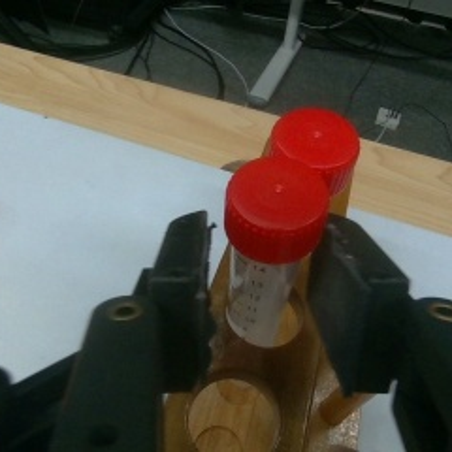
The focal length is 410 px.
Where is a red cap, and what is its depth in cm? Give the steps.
Position in the image: (277, 193)
Edge pixels: (276, 159), (276, 262)
Apparent size = 262 − 159 = 103 px
Real size ≈ 1.8 cm
Depth = focal length × real size ÷ apparent size = 410 × 1.8 ÷ 103 = 7.2 cm
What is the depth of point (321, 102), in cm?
139.1
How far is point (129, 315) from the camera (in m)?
0.069
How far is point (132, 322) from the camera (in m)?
0.066
